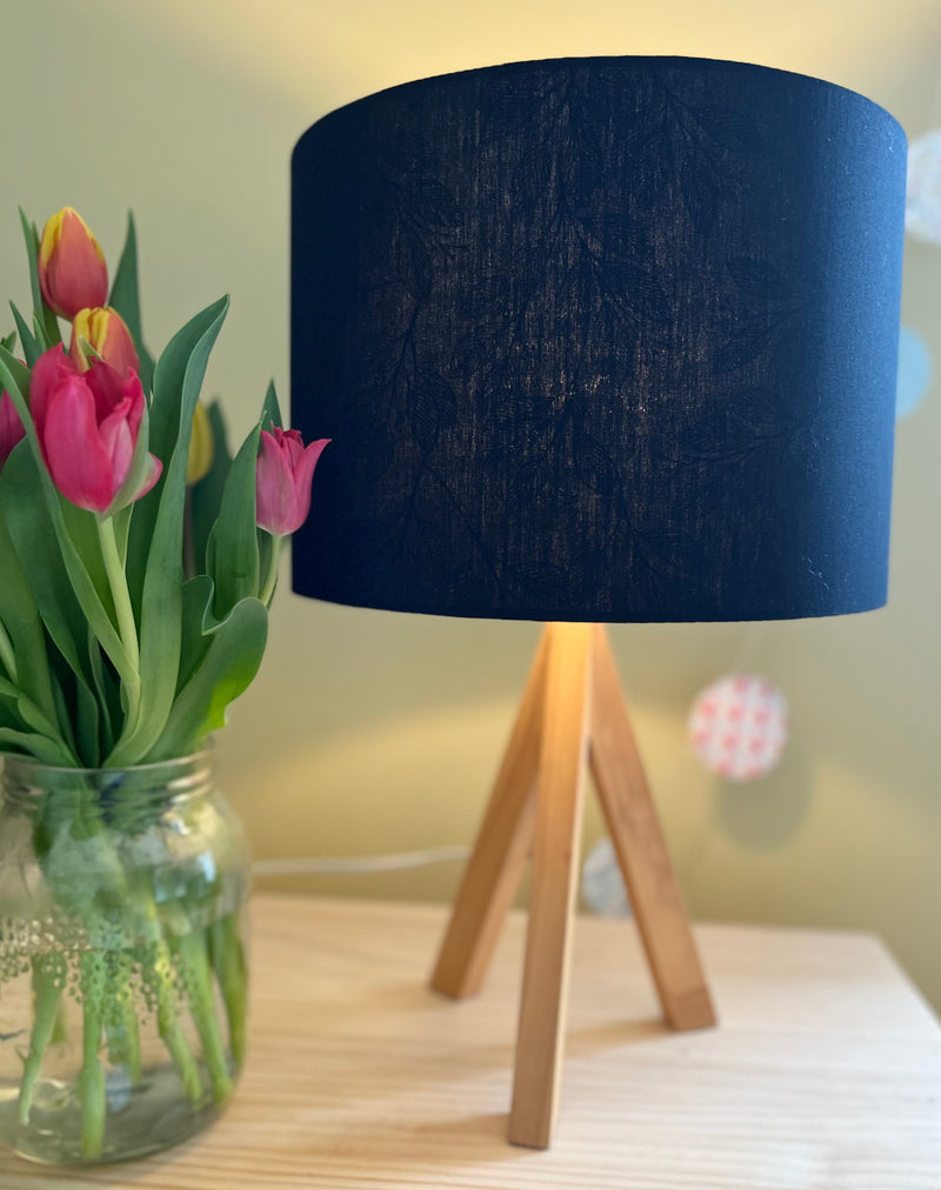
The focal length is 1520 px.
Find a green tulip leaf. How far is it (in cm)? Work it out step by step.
Location: (165, 529)
Opposite edges: (135, 762), (197, 315)
Size in the image = sqrt((197 - 135)**2 + (762 - 315)**2) = 451 px
Physical size ~ 15.5 cm
Distance = focal length * physical size / size in the image = 1520 * 15.5 / 451 = 52.2 cm
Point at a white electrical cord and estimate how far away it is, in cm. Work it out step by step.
Location: (358, 862)
Opposite edges: (251, 869), (467, 855)
Size in the image = sqrt((467 - 251)**2 + (869 - 855)**2) = 216 px
Physical size ~ 11.4 cm
Distance = focal length * physical size / size in the image = 1520 * 11.4 / 216 = 80.2 cm
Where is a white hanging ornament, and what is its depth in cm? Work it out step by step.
Location: (739, 726)
Opposite edges: (731, 780), (748, 674)
Size in the image = sqrt((748 - 731)**2 + (780 - 674)**2) = 107 px
Physical size ~ 5.4 cm
Distance = focal length * physical size / size in the image = 1520 * 5.4 / 107 = 76.7 cm
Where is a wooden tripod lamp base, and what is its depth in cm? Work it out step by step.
Location: (553, 834)
Opposite edges: (546, 1145), (579, 623)
Size in the image = sqrt((579 - 546)**2 + (1145 - 623)**2) = 523 px
Physical size ~ 21.7 cm
Distance = focal length * physical size / size in the image = 1520 * 21.7 / 523 = 63.1 cm
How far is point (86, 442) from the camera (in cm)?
47.0
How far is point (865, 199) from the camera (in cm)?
51.6
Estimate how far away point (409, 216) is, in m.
0.513
